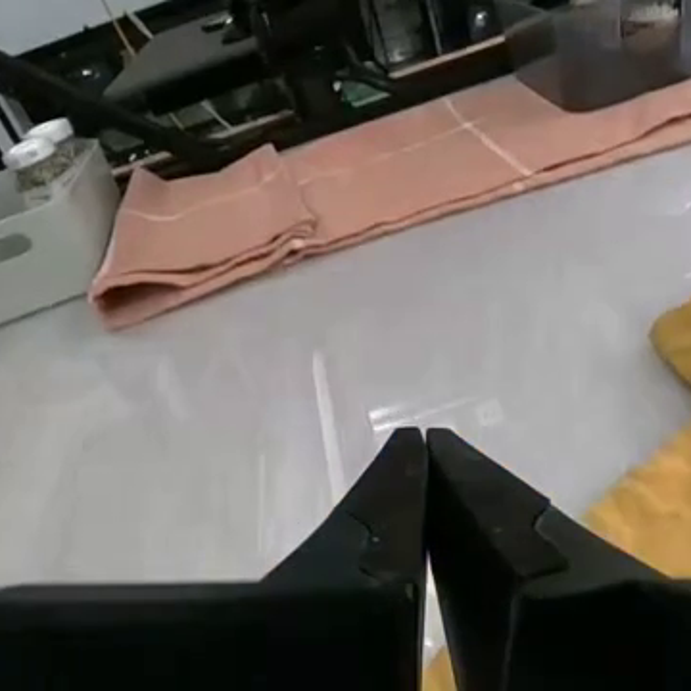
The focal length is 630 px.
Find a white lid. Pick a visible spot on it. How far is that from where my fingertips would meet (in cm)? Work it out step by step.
Where the fingertips would meet: pixel (431, 454), depth ≈ 10.9 cm
White lid: pixel (27, 152), depth ≈ 54.6 cm
Ahead = object depth − fingertip depth = 54.6 − 10.9 = 43.7 cm
Right of the fingertips ≈ -31.3 cm
Down from the fingertips ≈ -19.1 cm
Straight-line distance = √(ahead² + right² + down²) = √(43.7² + (-31.3)² + (-19.1)²) = 57.0 cm
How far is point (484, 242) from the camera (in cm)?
41.1
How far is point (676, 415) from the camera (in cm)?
25.8
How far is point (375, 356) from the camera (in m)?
0.347
